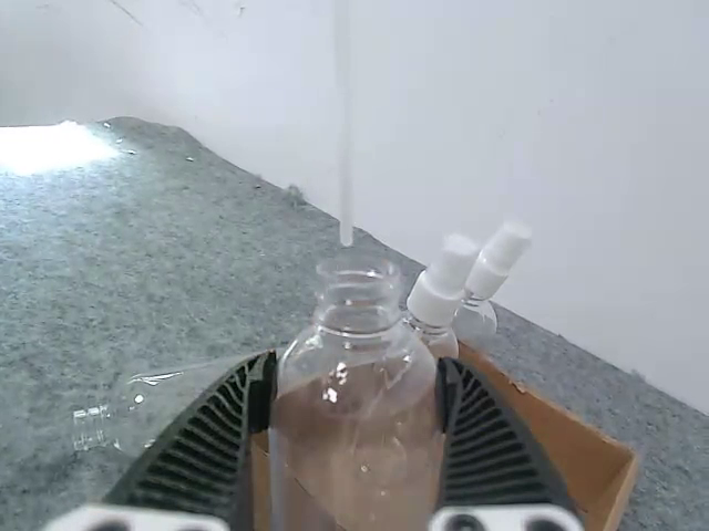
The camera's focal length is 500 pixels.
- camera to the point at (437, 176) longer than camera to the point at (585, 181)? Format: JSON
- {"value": true}
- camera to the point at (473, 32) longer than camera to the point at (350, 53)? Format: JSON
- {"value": false}
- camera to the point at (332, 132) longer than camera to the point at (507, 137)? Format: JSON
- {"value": true}
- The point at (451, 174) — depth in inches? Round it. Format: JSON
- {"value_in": 20}
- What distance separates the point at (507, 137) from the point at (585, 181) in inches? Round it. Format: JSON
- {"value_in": 3}
